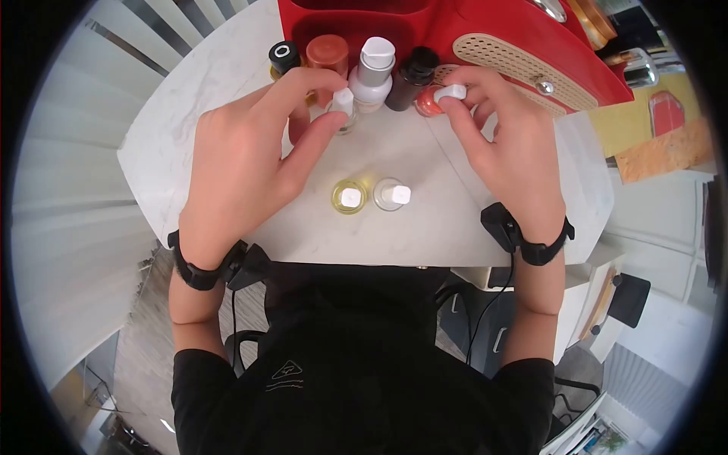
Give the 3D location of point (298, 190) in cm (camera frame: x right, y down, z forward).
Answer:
(-4.7, -3.0, 15.0)

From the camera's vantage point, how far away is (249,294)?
3.320 ft

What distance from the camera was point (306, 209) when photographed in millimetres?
239

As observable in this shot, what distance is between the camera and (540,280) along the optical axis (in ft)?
0.772

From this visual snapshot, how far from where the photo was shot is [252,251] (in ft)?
0.678

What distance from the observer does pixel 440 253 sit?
26.4cm

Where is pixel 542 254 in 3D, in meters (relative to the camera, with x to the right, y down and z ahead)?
(0.173, 0.020, 0.184)

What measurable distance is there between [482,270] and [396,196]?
40.4cm

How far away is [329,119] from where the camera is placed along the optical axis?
148 mm

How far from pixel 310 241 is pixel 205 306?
168mm

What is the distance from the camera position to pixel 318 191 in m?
0.237

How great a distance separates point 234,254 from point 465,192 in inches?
10.29

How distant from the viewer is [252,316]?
39.44 inches

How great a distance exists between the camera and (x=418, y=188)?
0.817 feet

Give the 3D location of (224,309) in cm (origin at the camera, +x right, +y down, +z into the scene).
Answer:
(-78.5, 40.7, 104.1)
